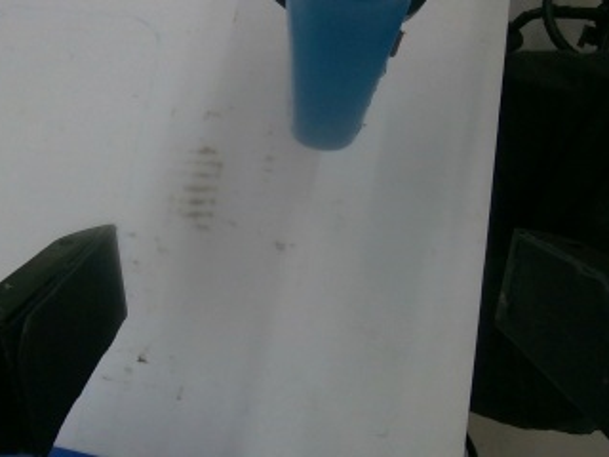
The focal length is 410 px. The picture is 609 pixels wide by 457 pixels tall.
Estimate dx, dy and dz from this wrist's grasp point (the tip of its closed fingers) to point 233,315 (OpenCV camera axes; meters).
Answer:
(-0.058, 0.062, 0.215)

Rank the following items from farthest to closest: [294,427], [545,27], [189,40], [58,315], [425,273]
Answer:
1. [545,27]
2. [189,40]
3. [425,273]
4. [294,427]
5. [58,315]

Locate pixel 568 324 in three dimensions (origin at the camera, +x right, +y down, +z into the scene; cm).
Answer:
(4.7, 1.7, 7.8)

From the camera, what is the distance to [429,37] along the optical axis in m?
0.37

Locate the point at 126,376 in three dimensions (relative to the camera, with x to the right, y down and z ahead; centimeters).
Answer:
(-14.3, 11.9, 32.0)

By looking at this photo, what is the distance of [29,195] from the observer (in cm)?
34.1

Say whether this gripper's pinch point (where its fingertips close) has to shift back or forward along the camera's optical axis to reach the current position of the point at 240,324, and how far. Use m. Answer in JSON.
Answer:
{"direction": "forward", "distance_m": 0.215}

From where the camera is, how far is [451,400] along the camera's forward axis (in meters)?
0.32

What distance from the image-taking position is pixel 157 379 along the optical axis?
0.32 m

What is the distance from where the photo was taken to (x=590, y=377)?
7.4 cm

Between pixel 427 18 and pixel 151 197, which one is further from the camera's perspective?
pixel 427 18

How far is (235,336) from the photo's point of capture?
1.073 ft

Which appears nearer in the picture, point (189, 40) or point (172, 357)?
point (172, 357)

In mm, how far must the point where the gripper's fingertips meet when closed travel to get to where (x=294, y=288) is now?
224

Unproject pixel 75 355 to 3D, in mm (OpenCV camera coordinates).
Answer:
(-42, 23, 73)

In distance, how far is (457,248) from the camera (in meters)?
0.34

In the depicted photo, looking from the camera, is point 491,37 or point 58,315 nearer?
point 58,315

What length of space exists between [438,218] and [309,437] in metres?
0.20

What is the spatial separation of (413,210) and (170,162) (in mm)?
208

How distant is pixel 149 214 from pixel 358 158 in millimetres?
182

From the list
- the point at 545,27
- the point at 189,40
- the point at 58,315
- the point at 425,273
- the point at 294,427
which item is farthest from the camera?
the point at 545,27

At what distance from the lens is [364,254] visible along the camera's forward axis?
0.34m

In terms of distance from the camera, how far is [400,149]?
1.157 ft

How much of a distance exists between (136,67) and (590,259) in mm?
380

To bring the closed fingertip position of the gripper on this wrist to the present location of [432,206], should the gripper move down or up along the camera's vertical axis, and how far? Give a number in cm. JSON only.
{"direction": "up", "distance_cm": 2.5}

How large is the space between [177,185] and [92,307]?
0.916 ft

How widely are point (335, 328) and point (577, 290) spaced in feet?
0.87
